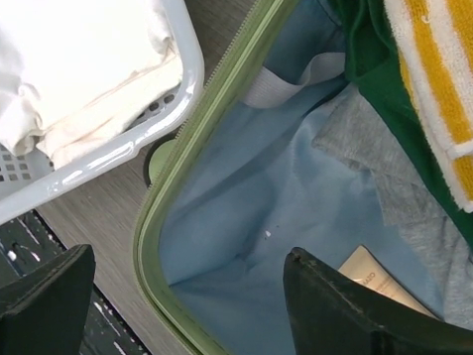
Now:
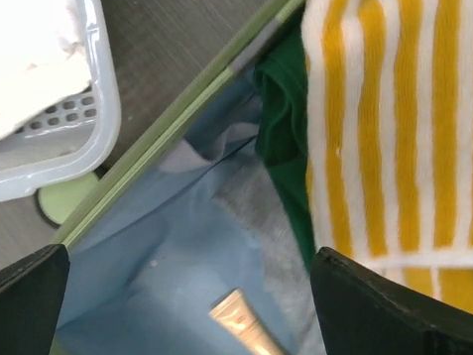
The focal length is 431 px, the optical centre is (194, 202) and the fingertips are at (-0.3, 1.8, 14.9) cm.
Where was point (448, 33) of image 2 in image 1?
out of view
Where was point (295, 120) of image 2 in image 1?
[375, 18]
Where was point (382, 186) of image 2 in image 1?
out of view
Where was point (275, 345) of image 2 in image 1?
[417, 302]
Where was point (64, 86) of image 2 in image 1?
[163, 83]
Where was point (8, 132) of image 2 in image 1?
[118, 132]
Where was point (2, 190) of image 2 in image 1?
[106, 162]
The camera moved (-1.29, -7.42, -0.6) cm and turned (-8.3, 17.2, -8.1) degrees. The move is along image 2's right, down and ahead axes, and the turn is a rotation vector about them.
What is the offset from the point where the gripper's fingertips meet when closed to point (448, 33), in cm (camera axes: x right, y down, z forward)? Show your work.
Match in image 1: out of view, so can't triangulate
Depth ≈ 17.6 cm
Right of the camera ≈ 10.5 cm
Down from the camera ≈ -7.0 cm
Offset = (right, down, depth) − fingertips = (10.5, -7.0, 17.6) − (-0.3, 1.8, 14.9) = (10.8, -8.8, 2.7) cm
Between the fingers? no
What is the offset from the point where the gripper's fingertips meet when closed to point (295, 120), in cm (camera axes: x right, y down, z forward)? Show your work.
Match in image 1: (375, 18)
Lens distortion: small
Without the rotation = (375, 18) rotated by (8.3, -17.2, 8.1) degrees = (271, -23)
Parallax in y = -23 − 120 = -143 px
Pixels from centre = -23 − 202 = -225 px
Depth = (focal length × move down − pixels from centre × move ahead) / parallax = (431 × (-7.42) − (-225) × (-0.6)) / (-143) = (-3198.02 − 135) / (-143) = -3333.02 / (-143) = 23.3 cm
Right of the camera = (x − centre x) × depth / focal length = (295 − 194) × 23.3 / 431 = 5.5 cm
Down from the camera = (y − centre y) × depth / focal length = (120 − 202) × 23.3 / 431 = -4.4 cm
Offset = (right, down, depth) − fingertips = (5.5, -4.4, 23.3) − (-0.3, 1.8, 14.9) = (5.8, -6.2, 8.4) cm
Between the fingers? no
